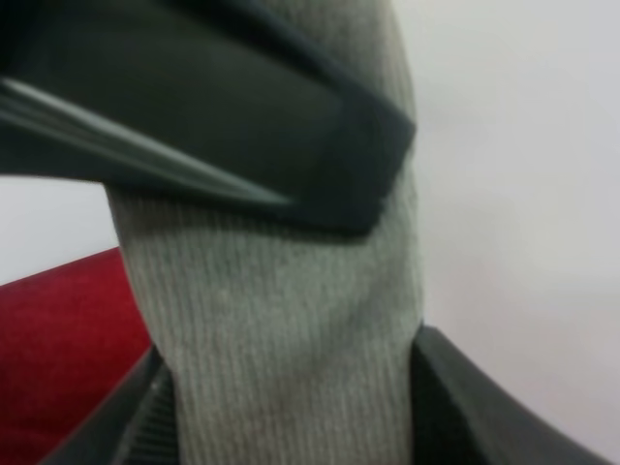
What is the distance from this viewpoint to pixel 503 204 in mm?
378

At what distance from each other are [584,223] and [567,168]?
3.7 centimetres

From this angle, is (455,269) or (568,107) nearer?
(568,107)

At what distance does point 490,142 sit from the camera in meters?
0.367

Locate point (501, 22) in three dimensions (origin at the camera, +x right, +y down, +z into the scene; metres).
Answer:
(0.105, -0.126, 0.341)

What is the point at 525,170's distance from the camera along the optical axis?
0.366 meters

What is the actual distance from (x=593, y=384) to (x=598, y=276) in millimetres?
79

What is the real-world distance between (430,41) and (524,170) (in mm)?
96

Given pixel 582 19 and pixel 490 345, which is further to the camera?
pixel 490 345

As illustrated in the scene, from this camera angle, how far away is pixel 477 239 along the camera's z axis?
1.287ft

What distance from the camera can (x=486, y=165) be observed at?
1.222ft

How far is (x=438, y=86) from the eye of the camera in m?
0.365

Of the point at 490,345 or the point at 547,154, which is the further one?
the point at 490,345

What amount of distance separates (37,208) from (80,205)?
0.093 ft

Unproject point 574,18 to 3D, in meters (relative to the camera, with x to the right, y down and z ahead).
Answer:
(0.141, -0.123, 0.327)

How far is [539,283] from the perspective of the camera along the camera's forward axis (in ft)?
1.278

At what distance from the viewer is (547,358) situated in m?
0.407

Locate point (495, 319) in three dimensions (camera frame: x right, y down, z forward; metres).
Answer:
(0.123, 0.051, 0.410)

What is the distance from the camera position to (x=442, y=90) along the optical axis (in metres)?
0.365

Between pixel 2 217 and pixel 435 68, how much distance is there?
0.279 m

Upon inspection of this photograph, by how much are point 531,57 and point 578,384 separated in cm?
21.8
